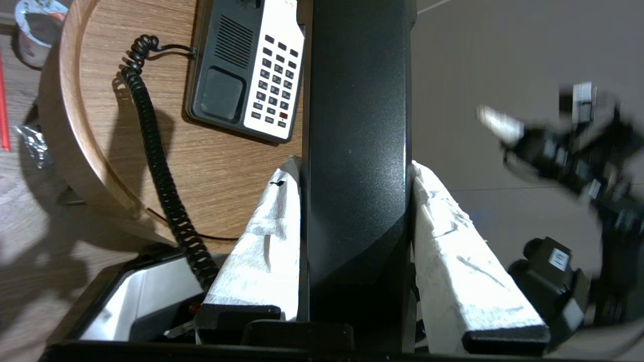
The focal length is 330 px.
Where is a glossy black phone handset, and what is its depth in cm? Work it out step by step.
Location: (357, 151)
Edge pixels: (304, 175), (406, 175)
Size in the image = 406 - 304 = 102 px
Physical size ≈ 2.9 cm
Distance from the camera = focal length * physical size / size in the image = 330 * 2.9 / 102 = 9.4 cm
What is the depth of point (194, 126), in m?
0.414
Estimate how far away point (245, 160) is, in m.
0.483
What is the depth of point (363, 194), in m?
0.093
